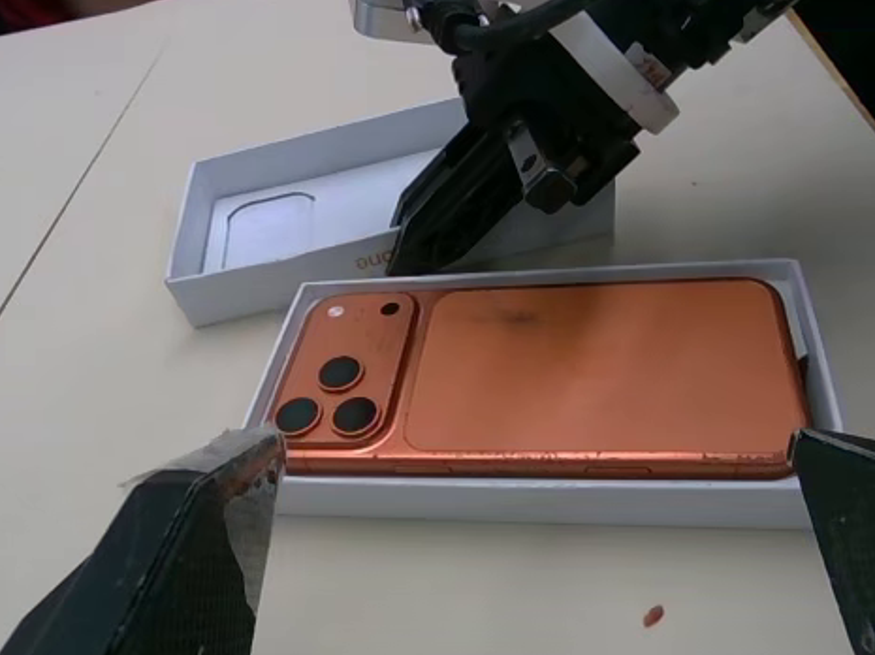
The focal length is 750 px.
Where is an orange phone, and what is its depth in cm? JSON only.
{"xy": [636, 379], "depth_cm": 21.0}
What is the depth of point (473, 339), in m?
0.234
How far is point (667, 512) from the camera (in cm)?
19.6
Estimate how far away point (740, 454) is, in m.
0.187
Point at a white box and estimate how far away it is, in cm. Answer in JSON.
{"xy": [495, 495], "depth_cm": 20.3}
